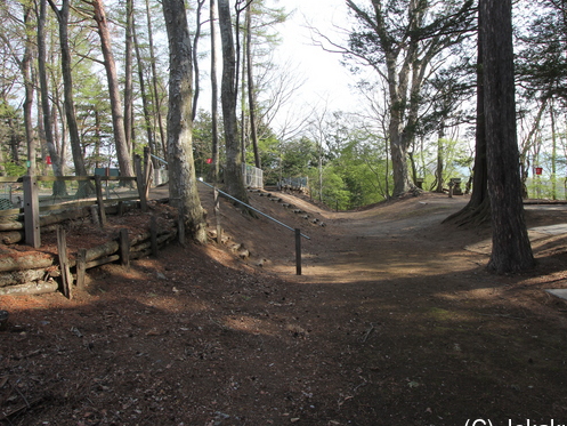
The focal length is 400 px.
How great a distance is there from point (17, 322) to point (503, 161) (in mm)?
7712

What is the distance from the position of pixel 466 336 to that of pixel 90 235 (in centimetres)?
514

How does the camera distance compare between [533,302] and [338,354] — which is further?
[533,302]

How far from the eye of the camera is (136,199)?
8008 mm

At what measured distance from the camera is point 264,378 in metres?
3.89

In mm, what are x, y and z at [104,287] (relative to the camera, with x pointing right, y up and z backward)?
(-2229, -928, -5196)

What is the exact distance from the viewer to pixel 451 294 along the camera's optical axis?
21.0 ft

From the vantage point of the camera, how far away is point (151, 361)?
3808 millimetres

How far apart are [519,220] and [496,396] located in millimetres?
4864

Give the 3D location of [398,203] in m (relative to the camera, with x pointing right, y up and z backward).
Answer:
(6.88, 0.54, -23.36)

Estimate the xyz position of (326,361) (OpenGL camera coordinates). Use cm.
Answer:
(48, -161, -432)

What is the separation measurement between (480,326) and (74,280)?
4.97 m

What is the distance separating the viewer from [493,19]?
24.0 ft

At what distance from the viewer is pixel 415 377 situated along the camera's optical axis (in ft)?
12.3

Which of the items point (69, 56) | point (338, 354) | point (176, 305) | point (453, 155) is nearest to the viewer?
point (338, 354)

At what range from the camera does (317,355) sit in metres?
4.47

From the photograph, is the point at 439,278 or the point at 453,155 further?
the point at 453,155

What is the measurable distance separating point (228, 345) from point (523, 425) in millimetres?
2902

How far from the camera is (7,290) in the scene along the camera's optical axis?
4189 millimetres

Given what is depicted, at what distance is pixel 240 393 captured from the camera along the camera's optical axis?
359cm

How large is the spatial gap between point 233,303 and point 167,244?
6.56ft

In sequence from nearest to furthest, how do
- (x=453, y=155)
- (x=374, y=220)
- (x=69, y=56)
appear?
(x=69, y=56) → (x=374, y=220) → (x=453, y=155)

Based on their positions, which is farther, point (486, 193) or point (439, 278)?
point (486, 193)
